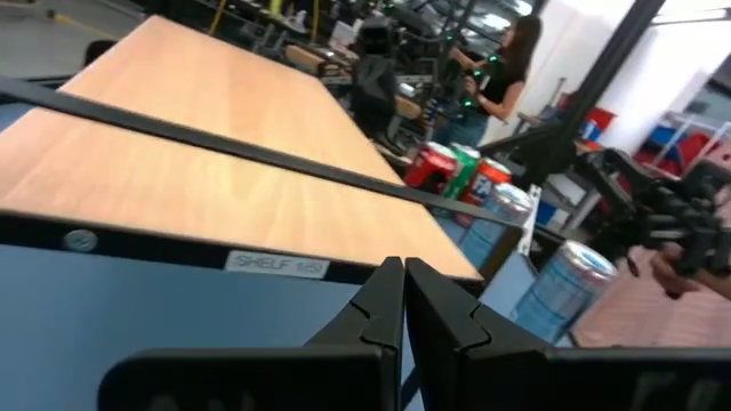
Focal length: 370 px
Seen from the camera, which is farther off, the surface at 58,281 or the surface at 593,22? surface at 593,22
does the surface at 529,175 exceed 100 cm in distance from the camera no
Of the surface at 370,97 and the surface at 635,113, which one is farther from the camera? surface at 635,113
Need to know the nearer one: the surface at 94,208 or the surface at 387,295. surface at 387,295
